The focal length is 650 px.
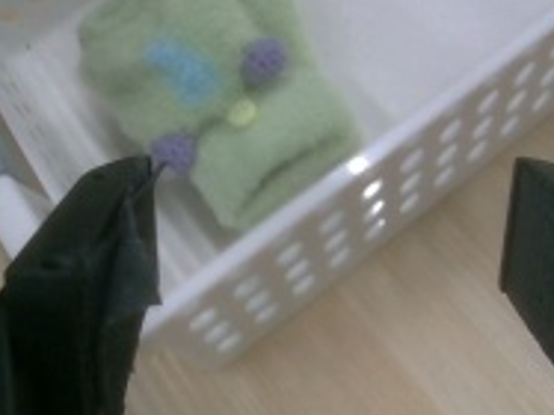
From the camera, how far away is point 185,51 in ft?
0.72

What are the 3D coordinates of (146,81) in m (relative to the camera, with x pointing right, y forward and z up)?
(-0.046, 0.226, 0.045)

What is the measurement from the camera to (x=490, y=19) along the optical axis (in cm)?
26.6

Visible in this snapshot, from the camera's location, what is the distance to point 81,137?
0.920 ft

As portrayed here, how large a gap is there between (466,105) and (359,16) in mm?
117

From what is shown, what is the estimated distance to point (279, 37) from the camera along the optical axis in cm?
23.3

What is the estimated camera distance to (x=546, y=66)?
198 millimetres

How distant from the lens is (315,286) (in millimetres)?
217

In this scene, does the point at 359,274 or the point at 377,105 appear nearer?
the point at 359,274

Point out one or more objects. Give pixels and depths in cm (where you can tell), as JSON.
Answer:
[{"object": "wall", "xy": [537, 51]}, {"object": "mitten", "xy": [217, 99], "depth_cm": 22.4}]

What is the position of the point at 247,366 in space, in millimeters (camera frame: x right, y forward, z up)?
(-10, 226, -54)

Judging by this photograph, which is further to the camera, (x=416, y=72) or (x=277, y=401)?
(x=416, y=72)

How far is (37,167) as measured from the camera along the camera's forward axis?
0.725ft

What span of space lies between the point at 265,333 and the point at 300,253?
52mm

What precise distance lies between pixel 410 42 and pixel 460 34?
0.069 ft

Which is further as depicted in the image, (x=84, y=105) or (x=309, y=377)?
(x=84, y=105)

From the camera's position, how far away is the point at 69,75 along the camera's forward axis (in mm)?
298

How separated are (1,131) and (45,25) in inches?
4.89
